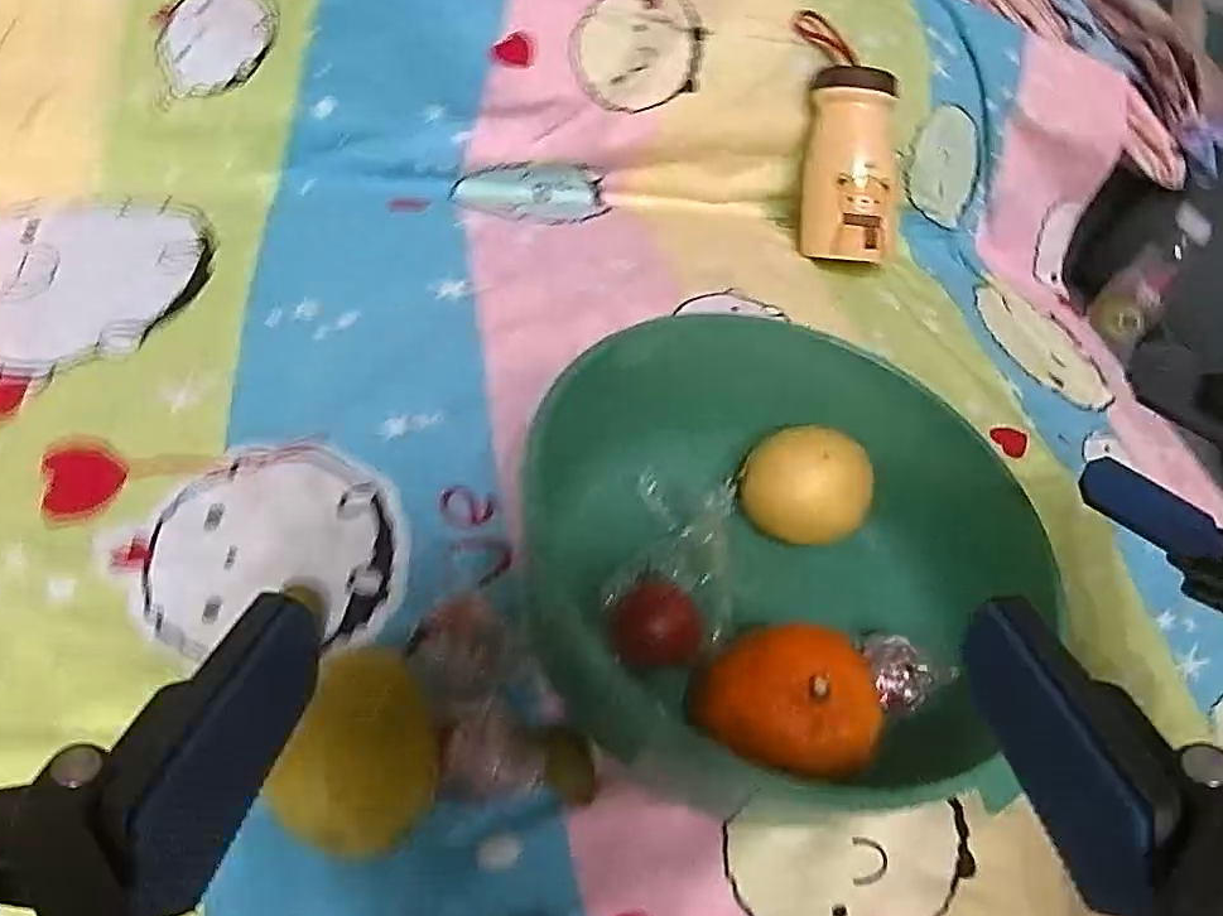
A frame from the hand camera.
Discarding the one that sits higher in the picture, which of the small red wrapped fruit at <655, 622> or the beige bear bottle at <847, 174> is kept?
the small red wrapped fruit
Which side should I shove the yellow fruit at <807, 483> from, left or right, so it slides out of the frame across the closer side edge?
left
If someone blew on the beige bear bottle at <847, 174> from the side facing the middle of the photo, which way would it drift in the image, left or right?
right
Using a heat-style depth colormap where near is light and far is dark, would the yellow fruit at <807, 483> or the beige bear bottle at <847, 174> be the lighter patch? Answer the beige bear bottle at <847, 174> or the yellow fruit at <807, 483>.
the yellow fruit
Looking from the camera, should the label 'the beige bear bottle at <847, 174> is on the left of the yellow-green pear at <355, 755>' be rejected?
yes
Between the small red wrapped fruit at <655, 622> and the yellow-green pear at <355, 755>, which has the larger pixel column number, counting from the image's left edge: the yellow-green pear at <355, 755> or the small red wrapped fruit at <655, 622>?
the small red wrapped fruit
